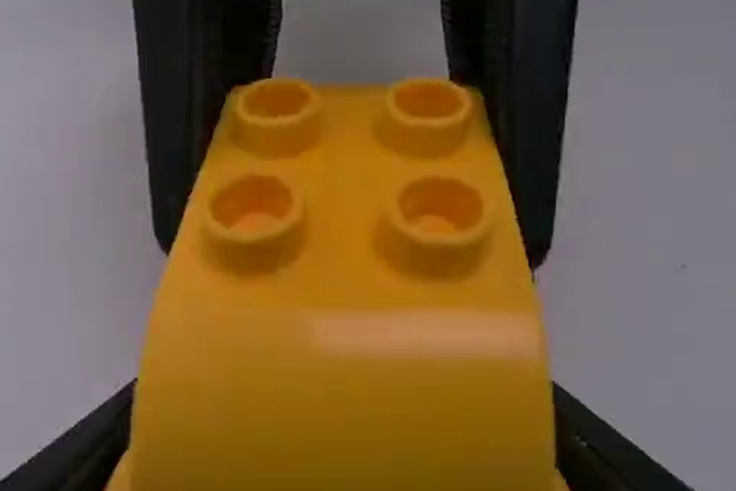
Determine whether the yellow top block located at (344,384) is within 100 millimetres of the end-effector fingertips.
yes
